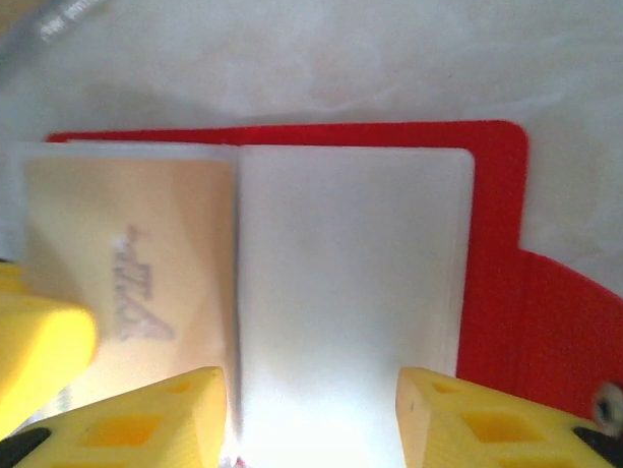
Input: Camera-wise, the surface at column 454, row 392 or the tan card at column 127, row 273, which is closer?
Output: The surface at column 454, row 392 is in front.
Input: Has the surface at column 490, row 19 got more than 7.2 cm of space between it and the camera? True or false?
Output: true
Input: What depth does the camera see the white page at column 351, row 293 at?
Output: That's 10.3 cm.
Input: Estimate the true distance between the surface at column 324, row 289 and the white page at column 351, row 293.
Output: Straight line: 0.7 cm.
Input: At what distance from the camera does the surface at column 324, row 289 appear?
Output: That's 10.5 cm.
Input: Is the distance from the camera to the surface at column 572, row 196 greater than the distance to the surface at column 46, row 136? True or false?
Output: false
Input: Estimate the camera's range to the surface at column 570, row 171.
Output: About 8.9 cm.
